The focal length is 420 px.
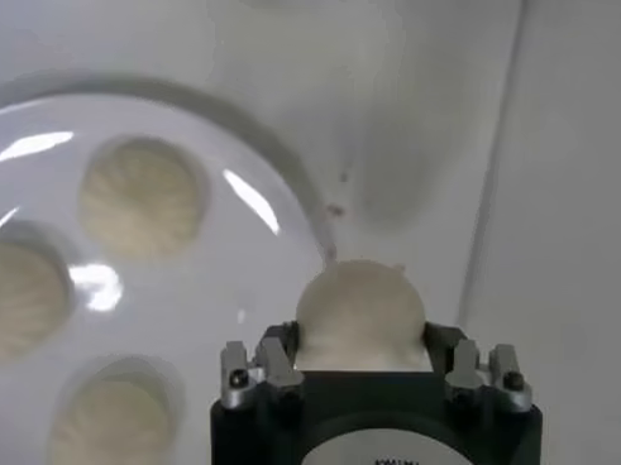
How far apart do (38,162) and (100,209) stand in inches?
2.22

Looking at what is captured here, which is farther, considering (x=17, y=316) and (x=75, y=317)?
(x=75, y=317)

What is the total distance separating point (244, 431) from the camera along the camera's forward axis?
0.436 feet

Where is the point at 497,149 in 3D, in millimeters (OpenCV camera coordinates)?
(186, -82, 404)

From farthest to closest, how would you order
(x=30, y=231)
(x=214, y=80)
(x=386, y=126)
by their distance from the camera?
(x=386, y=126), (x=214, y=80), (x=30, y=231)

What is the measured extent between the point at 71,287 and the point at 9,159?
0.094 m

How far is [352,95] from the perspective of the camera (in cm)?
36.6

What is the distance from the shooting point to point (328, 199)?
364 mm

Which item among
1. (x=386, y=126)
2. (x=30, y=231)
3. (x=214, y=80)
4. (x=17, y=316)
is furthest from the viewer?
(x=386, y=126)

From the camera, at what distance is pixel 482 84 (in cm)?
39.8

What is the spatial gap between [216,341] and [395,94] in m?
0.263

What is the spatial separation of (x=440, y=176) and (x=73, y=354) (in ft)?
1.101

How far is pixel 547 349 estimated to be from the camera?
427mm

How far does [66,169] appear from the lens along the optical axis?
1.001ft

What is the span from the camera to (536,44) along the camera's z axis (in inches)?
16.18

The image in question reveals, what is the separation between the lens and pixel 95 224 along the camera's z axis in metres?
0.294

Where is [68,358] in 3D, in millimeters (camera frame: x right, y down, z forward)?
(-174, 91, 315)

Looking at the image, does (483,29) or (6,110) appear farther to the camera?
(483,29)

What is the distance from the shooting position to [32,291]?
277 mm

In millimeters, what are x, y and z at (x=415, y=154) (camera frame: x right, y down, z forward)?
(98, -72, 383)

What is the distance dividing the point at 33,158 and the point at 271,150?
0.165 m

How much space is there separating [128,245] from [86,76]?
127 millimetres

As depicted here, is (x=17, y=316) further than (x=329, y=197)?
No
